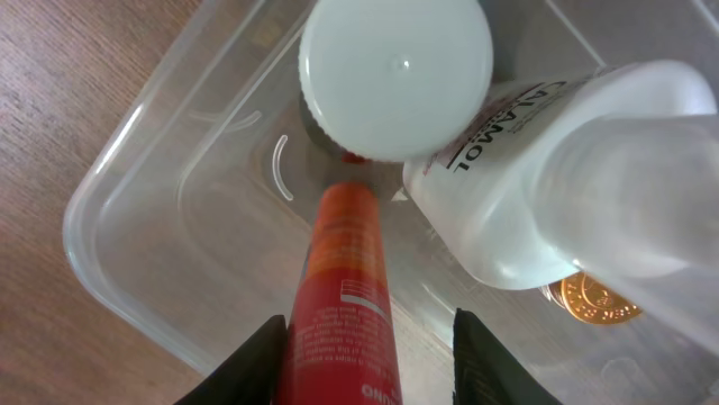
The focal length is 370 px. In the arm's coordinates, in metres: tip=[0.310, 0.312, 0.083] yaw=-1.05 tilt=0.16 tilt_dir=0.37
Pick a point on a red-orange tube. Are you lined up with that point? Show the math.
Red-orange tube: at (342, 294)
Spot straight below the gripper: (352, 222)
Gap right in the picture: about -0.003 m
Gap up in the picture: about 0.013 m, ignoring height (the point only appears below the landing spot because of the viewpoint)
Picture right, in the arm's axes = (cos(yaw), sin(yaw)) = (cos(-1.05), sin(-1.05)) = (0.498, -0.867)
Picture up, in the arm's axes = (-sin(yaw), cos(yaw)) = (0.867, 0.498)
Move = gap right * picture right + gap up * picture up = -0.003 * (0.498, -0.867) + 0.013 * (0.867, 0.498) = (0.010, 0.009) m
New position = tip + move = (0.310, 0.312) + (0.010, 0.009) = (0.320, 0.321) m
Distance to move = sqrt(0.010^2 + 0.009^2) = 0.013 m
Lined up (within 0.02 m)? 0.013 < 0.02, so yes
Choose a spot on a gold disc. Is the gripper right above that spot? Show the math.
Gold disc: at (590, 298)
Spot straight below the gripper: (352, 222)
Gap right in the picture: about 0.088 m
Gap up in the picture: about -0.010 m
Picture right, in the arm's axes = (cos(yaw), sin(yaw)) = (cos(-1.05), sin(-1.05)) = (0.498, -0.867)
Picture up, in the arm's axes = (-sin(yaw), cos(yaw)) = (0.867, 0.498)
Move = gap right * picture right + gap up * picture up = 0.088 * (0.498, -0.867) + (-0.010) * (0.867, 0.498) = (0.035, -0.081) m
New position = tip + move = (0.310, 0.312) + (0.035, -0.081) = (0.345, 0.231) m
Distance to move = sqrt(0.035^2 + (-0.081)^2) = 0.088 m
Lined up (within 0.02 m)? 0.088 >= 0.02, so no
